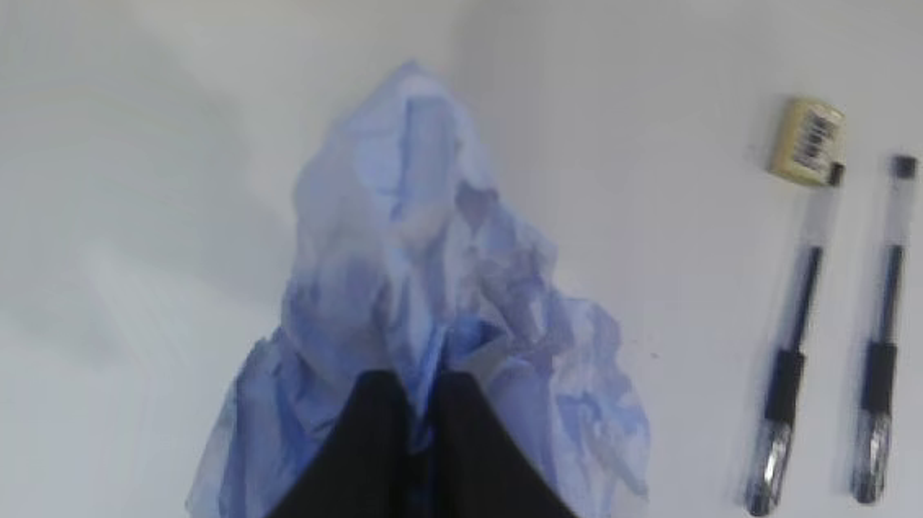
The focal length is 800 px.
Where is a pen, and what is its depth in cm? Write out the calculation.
Position in the image: (781, 404)
Edge pixels: (758, 514), (833, 166)
Apparent size = sqrt((833 - 758)^2 + (514 - 166)^2) = 356 px
True size ≈ 14.6 cm
Depth = focal length * true size / apparent size = 800 * 14.6 / 356 = 32.8 cm
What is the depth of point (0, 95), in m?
0.265
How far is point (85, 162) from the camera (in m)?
0.271
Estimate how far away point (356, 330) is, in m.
0.124
